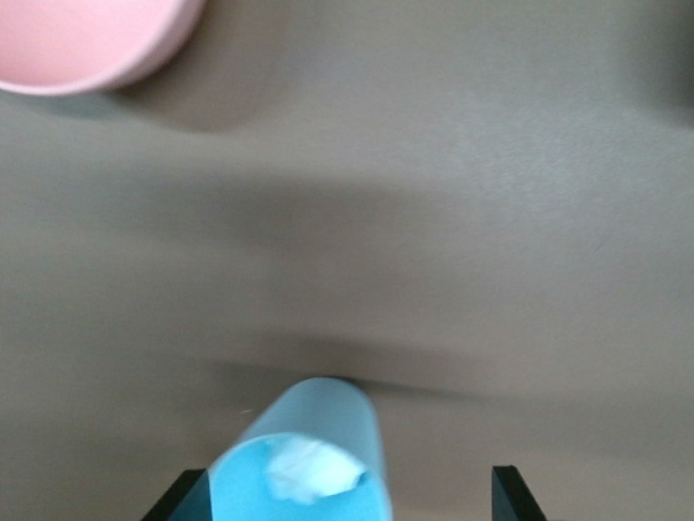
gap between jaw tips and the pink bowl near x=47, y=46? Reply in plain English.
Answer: 23 centimeters from the fingertips.
